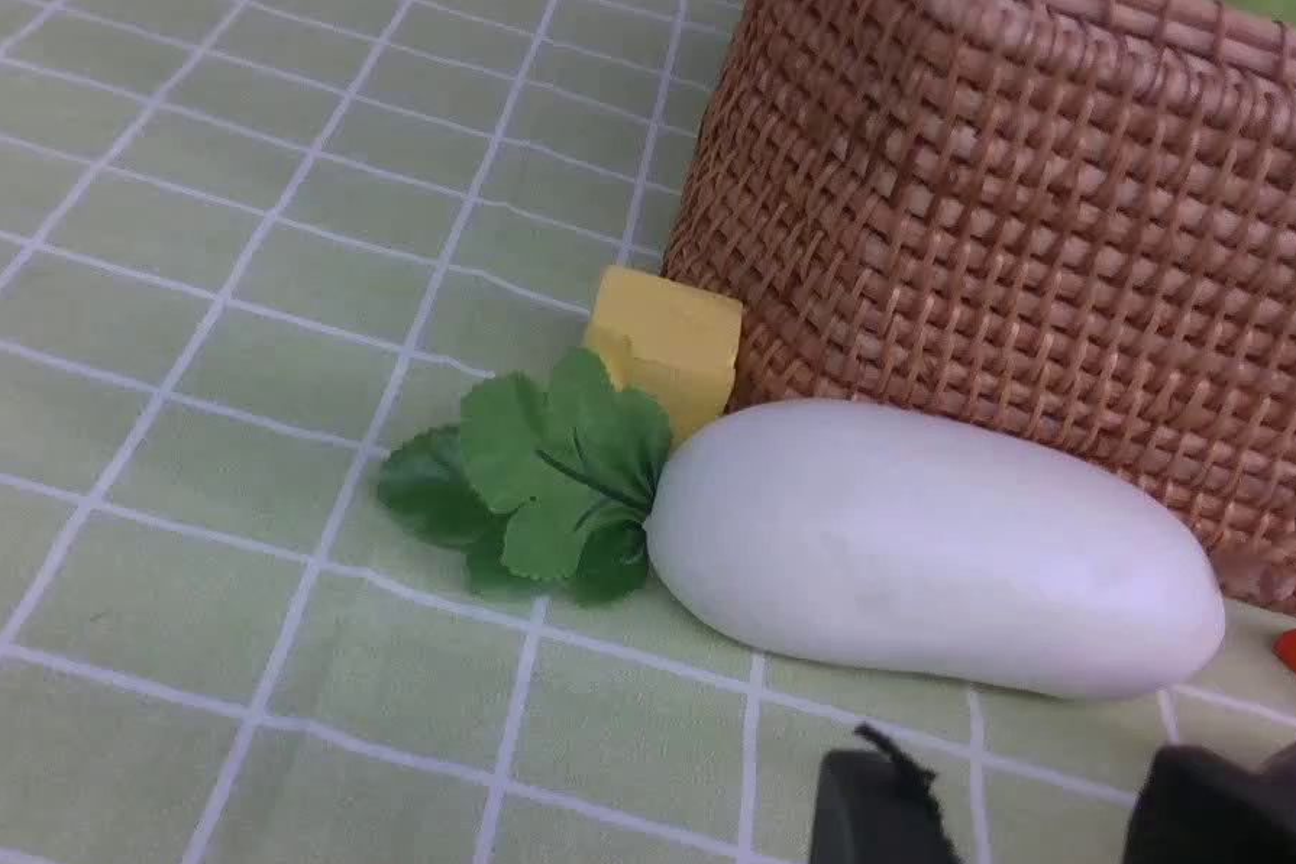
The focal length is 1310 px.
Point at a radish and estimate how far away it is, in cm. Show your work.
Pixel: (926, 547)
Edges: (655, 501), (1222, 595)
Span in the image = sqrt((1222 - 655)**2 + (595 - 501)**2) = 575 px
Physical span ~ 11.4 cm
Distance from the camera = focal length * physical span / span in the image = 1310 * 11.4 / 575 = 26.0 cm
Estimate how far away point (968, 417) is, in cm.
29.6
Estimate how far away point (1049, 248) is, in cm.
26.9
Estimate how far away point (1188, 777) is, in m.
0.109
